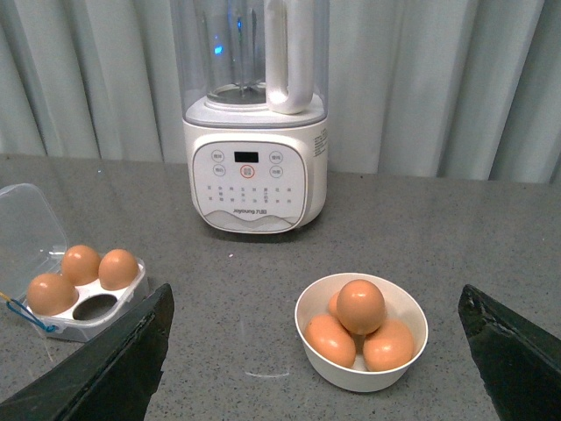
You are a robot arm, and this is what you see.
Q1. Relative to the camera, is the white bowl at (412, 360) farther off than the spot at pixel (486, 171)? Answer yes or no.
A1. No

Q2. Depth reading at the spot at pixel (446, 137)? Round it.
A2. 27 in

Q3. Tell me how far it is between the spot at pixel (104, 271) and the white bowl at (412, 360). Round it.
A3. 13 in

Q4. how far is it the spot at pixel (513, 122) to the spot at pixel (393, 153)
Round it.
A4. 9 in

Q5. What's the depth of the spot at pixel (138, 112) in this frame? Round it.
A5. 29 in

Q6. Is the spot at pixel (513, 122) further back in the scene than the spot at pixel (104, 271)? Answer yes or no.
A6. Yes

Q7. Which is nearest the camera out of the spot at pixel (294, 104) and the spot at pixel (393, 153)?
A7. The spot at pixel (294, 104)

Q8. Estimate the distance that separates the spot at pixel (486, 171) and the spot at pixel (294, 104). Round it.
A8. 19 in

